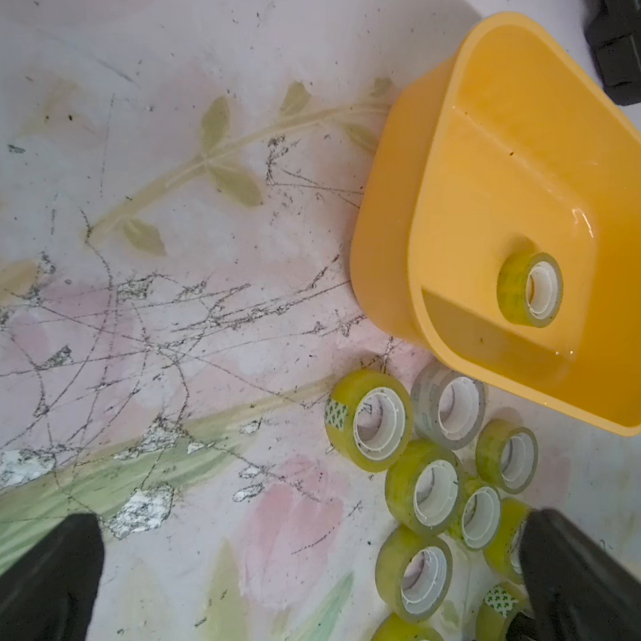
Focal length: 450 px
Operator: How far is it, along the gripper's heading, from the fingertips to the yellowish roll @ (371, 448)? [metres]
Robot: 0.114 metres.
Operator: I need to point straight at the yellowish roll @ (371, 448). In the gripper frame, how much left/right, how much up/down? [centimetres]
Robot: 3.1 centimetres to the right / 9.2 centimetres down.
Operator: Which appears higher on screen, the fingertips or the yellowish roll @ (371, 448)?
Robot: The yellowish roll @ (371, 448).
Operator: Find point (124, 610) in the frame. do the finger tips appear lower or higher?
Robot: Higher.
